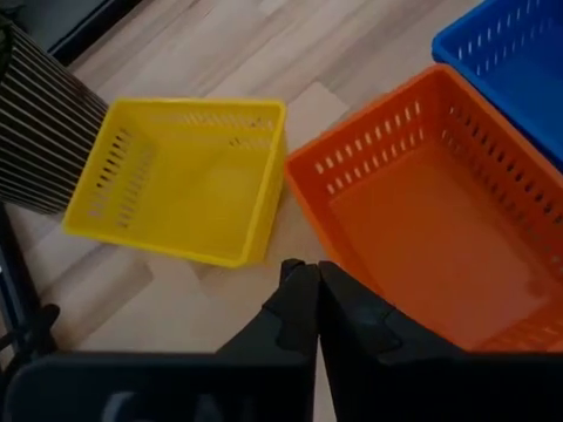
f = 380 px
**Question:** Checking: how far is the point at x=311, y=60 from my camera right now?
(A) 0.16m
(B) 0.33m
**Answer:** B

**Question:** Would you say the point at x=61, y=25 or the point at x=453, y=288 is farther from the camera?
(A) the point at x=453, y=288
(B) the point at x=61, y=25
**Answer:** B

**Question:** Can you tell if the point at x=486, y=176 is more than 0.1m away from the camera?
(A) No
(B) Yes
**Answer:** B

**Question:** Is the point at x=191, y=90 at a shallower depth than the point at x=292, y=328?
(A) Yes
(B) No
**Answer:** B

**Question:** Are the camera and the point at x=401, y=20 separated by more than 0.1m?
(A) Yes
(B) No
**Answer:** A

**Question:** need distance the point at x=401, y=20 to the point at x=311, y=60
(A) 0.02m
(B) 0.08m
(C) 0.03m
(D) 0.05m
**Answer:** B

